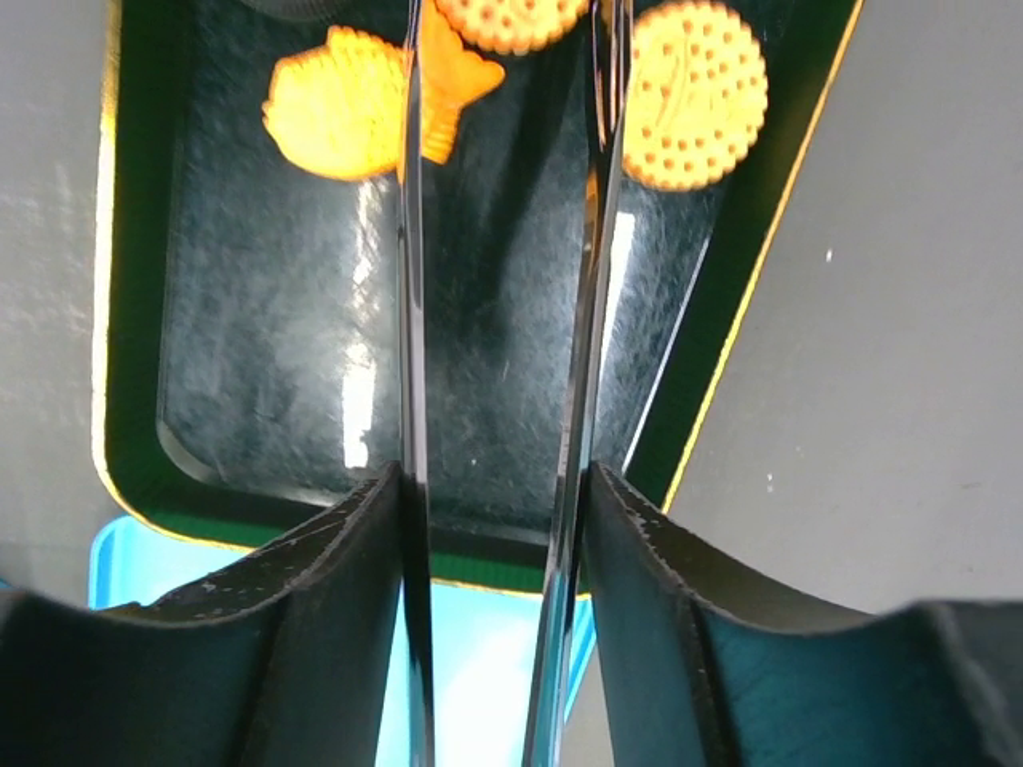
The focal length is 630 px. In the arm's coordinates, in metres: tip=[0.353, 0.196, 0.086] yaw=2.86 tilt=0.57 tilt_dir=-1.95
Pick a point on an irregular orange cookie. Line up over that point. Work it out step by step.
Irregular orange cookie: at (697, 87)
Spot straight below the gripper: (485, 389)
Gap right in the image ≈ 0.058 m
Gap up in the image ≈ 0.093 m
Image right, in the arm's axes = (cos(yaw), sin(yaw)) = (cos(2.86), sin(2.86)) = (-0.961, 0.278)
Image up, in the arm's axes = (-sin(yaw), cos(yaw)) = (-0.278, -0.961)
Move = gap right · image right + gap up · image up = 0.058 · (-0.961, 0.278) + 0.093 · (-0.278, -0.961) = (-0.082, -0.073) m
Target = tip + move = (0.353, 0.196) + (-0.082, -0.073) = (0.271, 0.123) m
Distance to move = √((-0.082)² + (-0.073)²) = 0.110 m
Lined up already (within 0.02 m)? 0.110 ≥ 0.02, so no
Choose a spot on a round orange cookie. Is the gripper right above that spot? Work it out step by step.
Round orange cookie: at (517, 27)
Spot straight below the gripper: (485, 389)
Gap right in the image ≈ 0.007 m
Gap up in the image ≈ 0.106 m
Image right, in the arm's axes = (cos(yaw), sin(yaw)) = (cos(2.86), sin(2.86)) = (-0.961, 0.278)
Image up, in the arm's axes = (-sin(yaw), cos(yaw)) = (-0.278, -0.961)
Move = gap right · image right + gap up · image up = 0.007 · (-0.961, 0.278) + 0.106 · (-0.278, -0.961) = (-0.036, -0.100) m
Target = tip + move = (0.353, 0.196) + (-0.036, -0.100) = (0.317, 0.096) m
Distance to move = √((-0.036)² + (-0.100)²) = 0.106 m
Lined up (within 0.02 m)? 0.106 ≥ 0.02, so no
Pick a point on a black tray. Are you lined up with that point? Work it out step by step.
Black tray: at (250, 376)
Spot straight below the gripper: (485, 389)
Gap right in the image ≈ -0.078 m
Gap up in the image ≈ 0.006 m
Image right, in the arm's axes = (cos(yaw), sin(yaw)) = (cos(2.86), sin(2.86)) = (-0.961, 0.278)
Image up, in the arm's axes = (-sin(yaw), cos(yaw)) = (-0.278, -0.961)
Move = gap right · image right + gap up · image up = -0.078 · (-0.961, 0.278) + 0.006 · (-0.278, -0.961) = (0.073, -0.027) m
Target = tip + move = (0.353, 0.196) + (0.073, -0.027) = (0.426, 0.169) m
Distance to move = √(0.073² + (-0.027)²) = 0.078 m
Lined up (within 0.02 m)? 0.078 ≥ 0.02, so no
